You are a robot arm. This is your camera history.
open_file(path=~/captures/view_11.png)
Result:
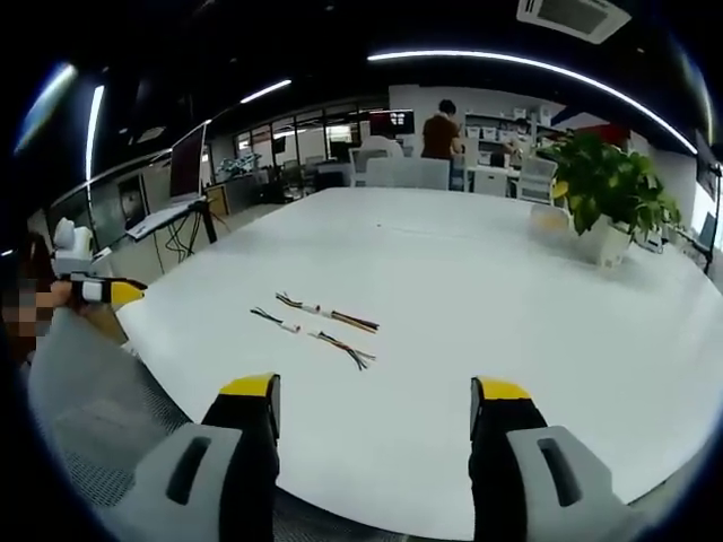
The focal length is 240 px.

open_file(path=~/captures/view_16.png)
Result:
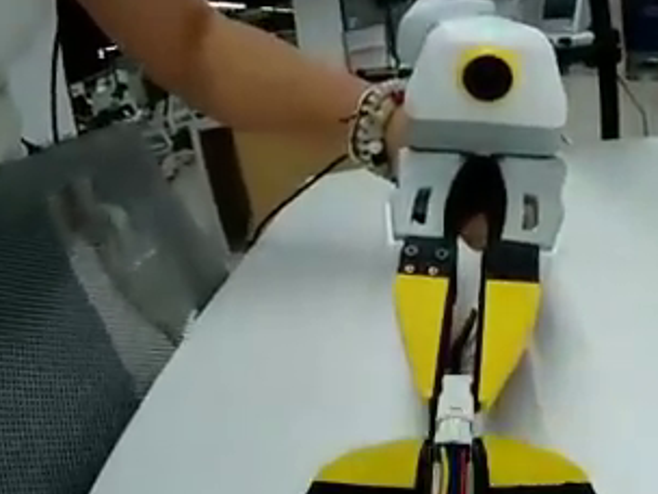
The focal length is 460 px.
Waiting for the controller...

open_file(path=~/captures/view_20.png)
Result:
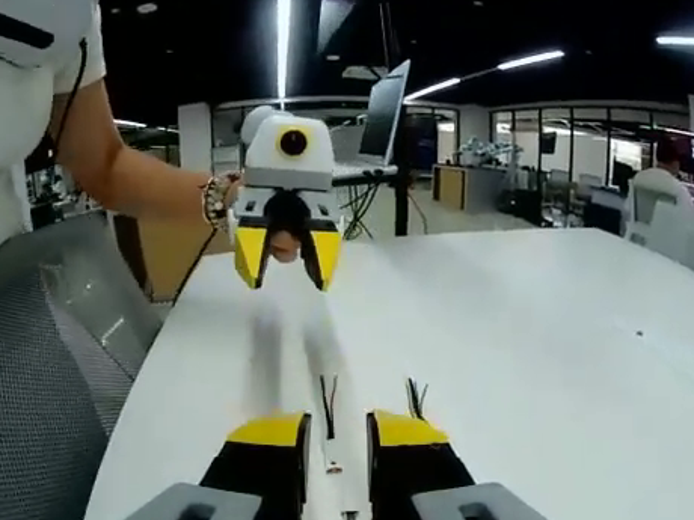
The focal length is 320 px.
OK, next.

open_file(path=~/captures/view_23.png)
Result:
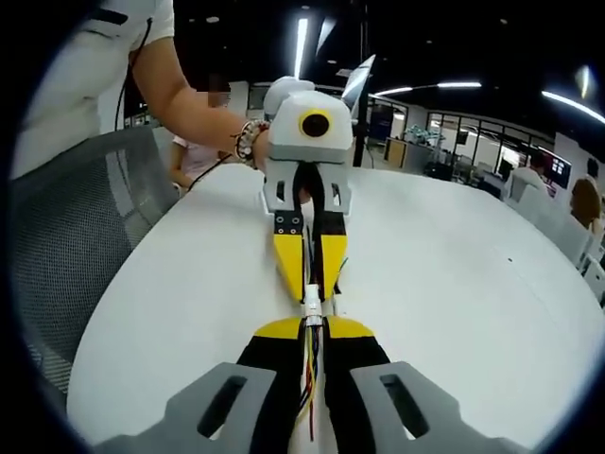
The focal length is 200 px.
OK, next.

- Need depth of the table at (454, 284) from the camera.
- 18 cm
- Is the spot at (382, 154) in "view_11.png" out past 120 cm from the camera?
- Yes
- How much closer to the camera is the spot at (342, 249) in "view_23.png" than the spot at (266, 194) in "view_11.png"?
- 485 cm
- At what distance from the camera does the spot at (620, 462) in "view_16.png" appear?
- 14 cm
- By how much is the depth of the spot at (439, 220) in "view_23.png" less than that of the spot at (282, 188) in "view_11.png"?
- 463 cm
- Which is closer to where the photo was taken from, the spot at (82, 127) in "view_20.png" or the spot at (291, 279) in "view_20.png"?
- The spot at (82, 127) in "view_20.png"
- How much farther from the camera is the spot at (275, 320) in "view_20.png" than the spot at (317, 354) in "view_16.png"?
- 10 cm
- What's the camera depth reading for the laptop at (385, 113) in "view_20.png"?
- 71 cm
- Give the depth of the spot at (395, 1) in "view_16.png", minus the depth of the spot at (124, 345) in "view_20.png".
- 526 cm
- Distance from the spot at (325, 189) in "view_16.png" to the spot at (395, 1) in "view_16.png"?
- 595 cm
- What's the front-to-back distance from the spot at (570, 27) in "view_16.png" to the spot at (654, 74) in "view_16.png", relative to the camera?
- 395 cm
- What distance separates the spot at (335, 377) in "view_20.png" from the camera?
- 27 cm
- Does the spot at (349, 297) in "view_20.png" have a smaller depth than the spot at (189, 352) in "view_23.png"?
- No
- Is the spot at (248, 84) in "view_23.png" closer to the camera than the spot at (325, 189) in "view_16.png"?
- No
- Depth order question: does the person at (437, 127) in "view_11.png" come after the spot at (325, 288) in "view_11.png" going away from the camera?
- Yes
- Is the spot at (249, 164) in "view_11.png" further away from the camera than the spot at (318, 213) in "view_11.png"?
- Yes
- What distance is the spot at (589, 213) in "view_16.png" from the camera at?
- 35 cm
